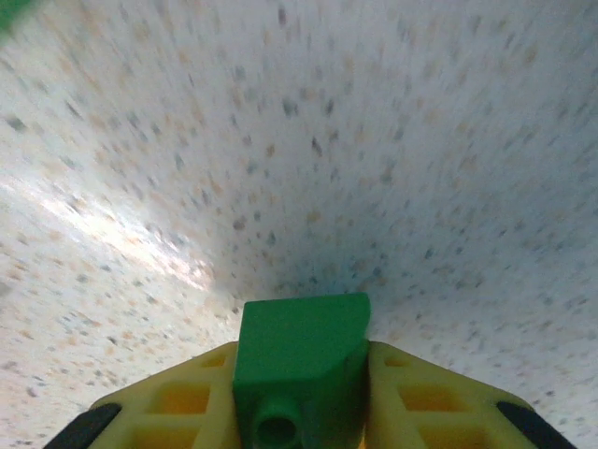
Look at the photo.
Guess how far the green lego at (301, 360) is from the lens.
The green lego at (301, 360) sits about 7.5 centimeters away.
From the camera, how far is the spot at pixel (513, 216)?
10.4 centimeters, roughly.
What is the depth value of the spot at pixel (408, 309)?
The spot at pixel (408, 309) sits about 11.2 centimeters away.
